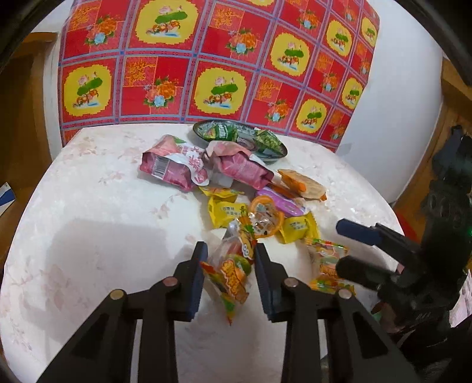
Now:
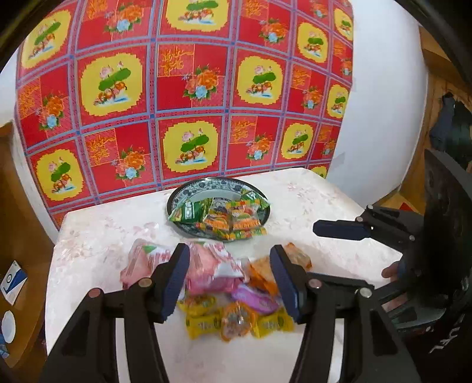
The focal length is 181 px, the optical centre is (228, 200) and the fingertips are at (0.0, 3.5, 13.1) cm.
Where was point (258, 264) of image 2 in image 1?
[288, 171]
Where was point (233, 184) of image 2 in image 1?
[253, 131]
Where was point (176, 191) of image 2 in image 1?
[201, 122]
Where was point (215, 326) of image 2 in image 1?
[242, 215]
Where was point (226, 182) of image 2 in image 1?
[246, 128]
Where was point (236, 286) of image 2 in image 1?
[262, 186]
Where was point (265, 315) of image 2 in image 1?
[291, 217]
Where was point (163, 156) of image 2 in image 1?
[194, 93]
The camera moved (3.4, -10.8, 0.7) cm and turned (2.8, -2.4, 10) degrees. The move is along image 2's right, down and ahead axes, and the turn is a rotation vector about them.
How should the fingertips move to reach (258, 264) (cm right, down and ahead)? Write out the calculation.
Match in image 1: (288, 171)
Lens distortion: small
With the camera's turn undone = (288, 171) rotated by (-2.8, 2.4, -10) degrees = (291, 169)
Shift in y = 169 − 264 = -95 px
Pixels from centre = 169 − 200 = -31 px
Depth = (focal length × move down − pixels from centre × move ahead) / shift = (181 × (-10.8) − (-31) × 0.7) / (-95) = (-1954.8 − (-21.7)) / (-95) = -1933.1 / (-95) = 20.3 cm
Right of the camera ≈ 3.5 cm
Down from the camera ≈ 7.5 cm
Offset = (right, down, depth) − fingertips = (3.5, 7.5, 20.3) − (0.0, 3.5, 13.1) = (3.5, 4.0, 7.2) cm
Would closing now pinch that exact spot? no
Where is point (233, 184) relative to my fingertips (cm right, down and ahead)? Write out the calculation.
Match in image 1: (253, 131)
Lens distortion: too large to triangulate
Depth by eye ≈ 37.2 cm
Right of the camera = (x − centre x) × depth / focal length = (233 − 228) × 37.2 / 181 = 1.0 cm
Down from the camera = (y − centre y) × depth / focal length = (184 − 200) × 37.2 / 181 = -3.3 cm
Offset = (right, down, depth) − fingertips = (1.0, -3.3, 37.2) − (0.0, 3.5, 13.1) = (1.0, -6.8, 24.1) cm
Would closing now pinch that exact spot? no
